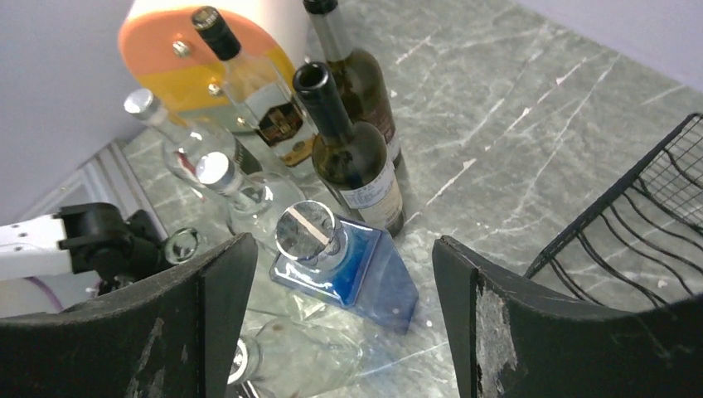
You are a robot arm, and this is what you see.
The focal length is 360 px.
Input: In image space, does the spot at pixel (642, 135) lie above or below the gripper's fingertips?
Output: The spot at pixel (642, 135) appears above the gripper's fingertips in the image.
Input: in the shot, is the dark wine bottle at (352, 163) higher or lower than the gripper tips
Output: In the shot, the dark wine bottle at (352, 163) appears higher than the gripper tips.
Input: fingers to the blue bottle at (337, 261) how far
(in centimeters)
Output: Roughly 5.9 centimeters.
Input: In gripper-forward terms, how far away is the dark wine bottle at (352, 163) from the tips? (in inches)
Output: About 6.0 inches along the axis.
